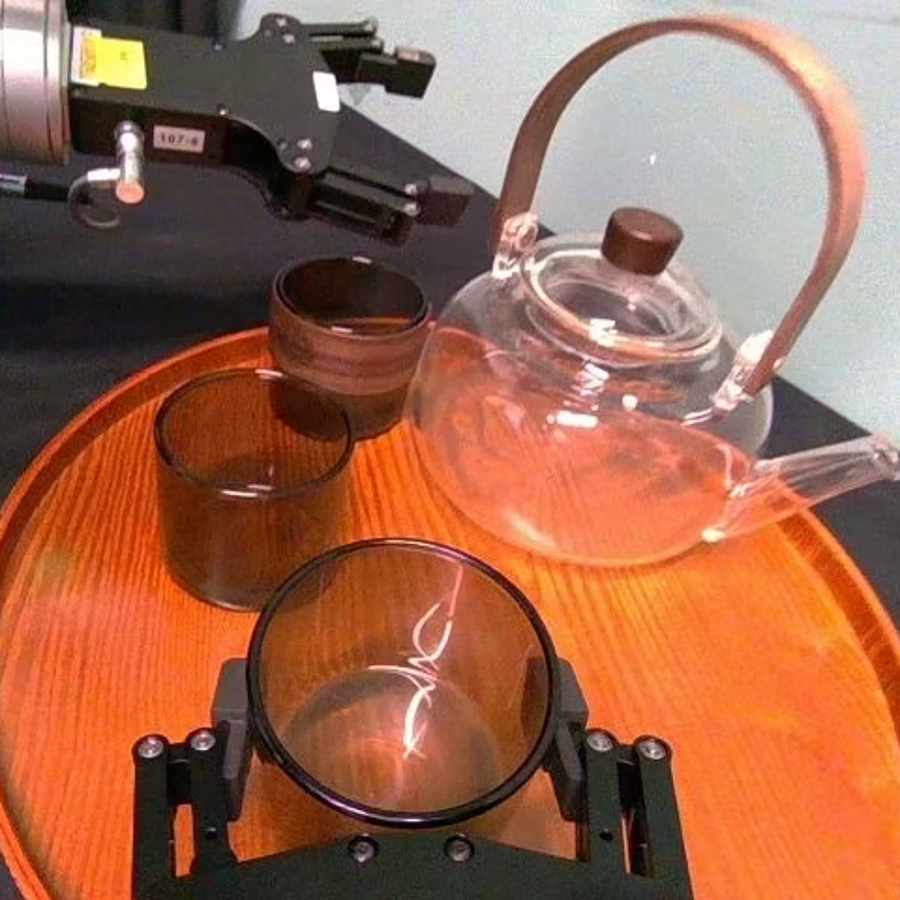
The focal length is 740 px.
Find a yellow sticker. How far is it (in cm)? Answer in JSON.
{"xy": [113, 60], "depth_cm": 27.7}
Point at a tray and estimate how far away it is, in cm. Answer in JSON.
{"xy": [754, 651], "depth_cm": 27.9}
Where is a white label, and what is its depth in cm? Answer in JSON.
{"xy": [167, 139], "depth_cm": 28.4}
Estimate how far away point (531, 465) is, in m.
0.281
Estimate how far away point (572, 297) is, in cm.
28.0
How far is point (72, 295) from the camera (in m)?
0.414
